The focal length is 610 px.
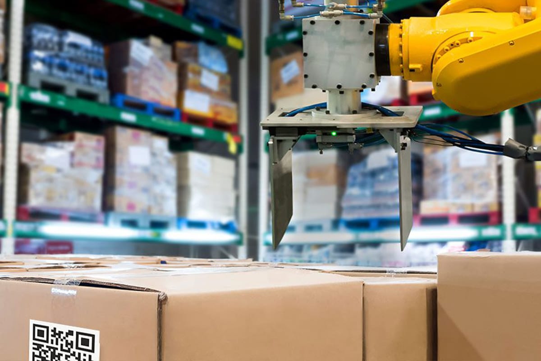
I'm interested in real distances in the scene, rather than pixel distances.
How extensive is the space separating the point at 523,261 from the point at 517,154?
0.25 meters

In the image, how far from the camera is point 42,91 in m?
4.33

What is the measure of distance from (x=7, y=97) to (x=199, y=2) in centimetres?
212

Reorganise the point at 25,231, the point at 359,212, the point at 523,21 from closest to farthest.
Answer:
the point at 523,21, the point at 25,231, the point at 359,212

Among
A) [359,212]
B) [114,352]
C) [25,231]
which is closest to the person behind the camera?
[114,352]

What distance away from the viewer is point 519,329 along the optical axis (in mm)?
1081

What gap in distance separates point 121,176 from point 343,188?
1818 mm

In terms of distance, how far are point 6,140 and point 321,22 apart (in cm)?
356

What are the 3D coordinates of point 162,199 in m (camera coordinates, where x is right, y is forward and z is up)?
(-0.90, 5.08, -0.16)

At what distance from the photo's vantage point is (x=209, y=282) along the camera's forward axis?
38.8 inches

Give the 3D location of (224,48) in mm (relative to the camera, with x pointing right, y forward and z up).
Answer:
(-504, 6672, 1440)

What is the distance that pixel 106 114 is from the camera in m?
4.70

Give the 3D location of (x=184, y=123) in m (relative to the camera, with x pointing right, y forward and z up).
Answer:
(-0.76, 5.37, 0.50)

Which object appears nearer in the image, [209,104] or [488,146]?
[488,146]

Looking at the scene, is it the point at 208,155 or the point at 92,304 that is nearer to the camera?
the point at 92,304

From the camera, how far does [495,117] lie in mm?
5035

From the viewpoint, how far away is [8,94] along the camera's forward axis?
4184mm

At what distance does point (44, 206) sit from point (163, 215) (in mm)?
1080

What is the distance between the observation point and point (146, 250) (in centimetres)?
589

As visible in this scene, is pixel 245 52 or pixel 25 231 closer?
pixel 25 231

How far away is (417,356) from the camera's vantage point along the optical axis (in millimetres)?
1186

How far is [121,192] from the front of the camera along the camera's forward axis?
4773mm

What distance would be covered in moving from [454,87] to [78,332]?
0.81 m
